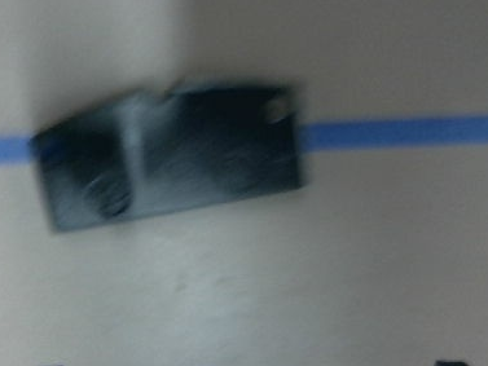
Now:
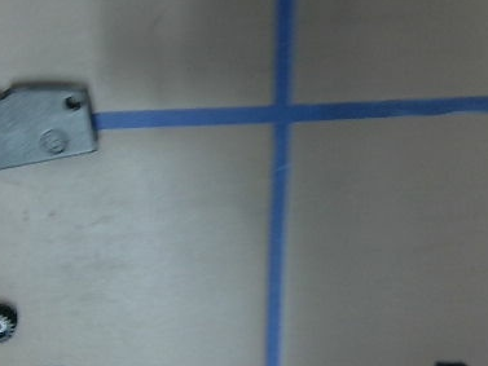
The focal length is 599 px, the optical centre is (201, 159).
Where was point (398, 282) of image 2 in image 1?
out of view
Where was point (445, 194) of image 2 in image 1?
out of view
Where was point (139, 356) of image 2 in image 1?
out of view
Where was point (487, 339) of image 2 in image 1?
out of view
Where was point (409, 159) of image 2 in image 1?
out of view
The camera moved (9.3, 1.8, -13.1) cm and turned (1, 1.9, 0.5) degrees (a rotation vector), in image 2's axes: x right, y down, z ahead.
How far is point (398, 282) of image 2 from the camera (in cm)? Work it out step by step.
In image 1: out of view, so can't triangulate
Depth ~ 39.2 cm
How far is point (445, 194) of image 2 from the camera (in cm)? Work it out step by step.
In image 1: out of view, so can't triangulate
Depth ~ 37.5 cm
